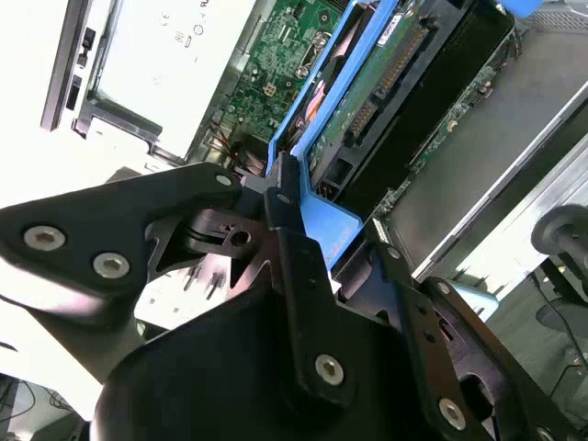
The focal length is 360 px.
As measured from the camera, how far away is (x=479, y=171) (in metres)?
0.338

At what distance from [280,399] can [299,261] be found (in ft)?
0.107

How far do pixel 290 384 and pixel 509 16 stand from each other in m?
0.122

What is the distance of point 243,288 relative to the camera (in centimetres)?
10.1

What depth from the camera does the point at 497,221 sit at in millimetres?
311

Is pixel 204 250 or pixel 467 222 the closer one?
pixel 204 250

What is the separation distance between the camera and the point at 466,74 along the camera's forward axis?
117mm

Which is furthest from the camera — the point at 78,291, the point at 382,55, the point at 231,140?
the point at 231,140

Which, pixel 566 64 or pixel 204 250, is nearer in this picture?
pixel 204 250

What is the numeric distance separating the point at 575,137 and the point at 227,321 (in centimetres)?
31.5

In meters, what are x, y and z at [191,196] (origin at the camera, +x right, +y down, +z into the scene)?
(-0.027, -0.006, 0.095)

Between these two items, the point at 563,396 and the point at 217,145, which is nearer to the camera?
the point at 217,145

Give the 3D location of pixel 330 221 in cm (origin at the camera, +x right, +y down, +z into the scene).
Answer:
(1.4, 0.1, 13.3)

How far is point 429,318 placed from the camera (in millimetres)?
93

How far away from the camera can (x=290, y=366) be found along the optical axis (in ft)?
0.211

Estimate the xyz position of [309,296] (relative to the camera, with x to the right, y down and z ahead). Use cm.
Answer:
(0.4, 1.7, 7.9)

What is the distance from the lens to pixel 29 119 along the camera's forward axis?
43.0 centimetres

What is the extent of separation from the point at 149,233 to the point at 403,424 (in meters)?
0.070

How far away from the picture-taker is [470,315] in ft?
0.358

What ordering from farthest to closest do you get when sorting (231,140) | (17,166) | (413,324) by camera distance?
(17,166) → (231,140) → (413,324)

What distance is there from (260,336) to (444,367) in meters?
0.042

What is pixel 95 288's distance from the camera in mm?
62
